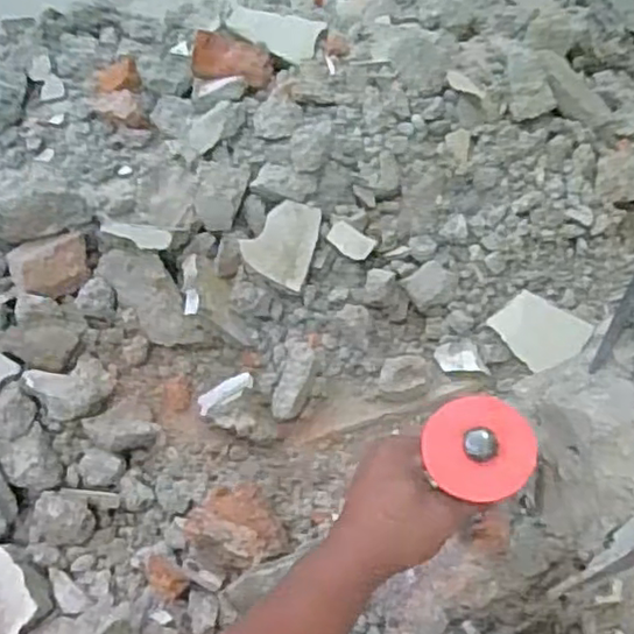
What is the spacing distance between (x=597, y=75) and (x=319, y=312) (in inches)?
22.20

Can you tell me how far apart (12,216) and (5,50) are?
0.52 metres

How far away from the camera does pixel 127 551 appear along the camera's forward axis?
756mm

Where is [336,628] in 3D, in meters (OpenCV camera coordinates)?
(0.011, 0.184, 0.427)

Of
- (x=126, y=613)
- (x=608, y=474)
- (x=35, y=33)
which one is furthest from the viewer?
(x=35, y=33)

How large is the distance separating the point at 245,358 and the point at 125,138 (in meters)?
0.46

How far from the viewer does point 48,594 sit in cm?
71.4

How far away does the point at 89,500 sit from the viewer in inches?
29.91

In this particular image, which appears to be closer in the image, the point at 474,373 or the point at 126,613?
the point at 126,613

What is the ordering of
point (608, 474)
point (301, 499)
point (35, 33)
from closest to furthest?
point (608, 474) < point (301, 499) < point (35, 33)

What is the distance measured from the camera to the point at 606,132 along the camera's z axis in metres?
0.99

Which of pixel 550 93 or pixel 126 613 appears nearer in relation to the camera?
pixel 126 613

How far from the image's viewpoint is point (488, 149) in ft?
2.97

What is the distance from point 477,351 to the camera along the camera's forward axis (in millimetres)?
857

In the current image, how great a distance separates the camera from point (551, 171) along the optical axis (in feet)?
2.98

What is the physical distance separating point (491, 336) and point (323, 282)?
0.684ft

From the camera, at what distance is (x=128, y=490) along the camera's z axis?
2.561 feet

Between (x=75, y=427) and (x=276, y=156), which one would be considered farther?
(x=276, y=156)

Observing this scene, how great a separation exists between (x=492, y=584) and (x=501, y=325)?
0.30 meters

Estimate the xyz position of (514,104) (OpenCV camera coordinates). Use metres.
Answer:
(0.245, -0.262, 0.929)

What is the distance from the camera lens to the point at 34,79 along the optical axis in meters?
1.22

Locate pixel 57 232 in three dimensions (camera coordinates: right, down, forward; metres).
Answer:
(-0.308, -0.099, 0.910)

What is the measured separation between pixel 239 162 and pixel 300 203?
9.7 cm
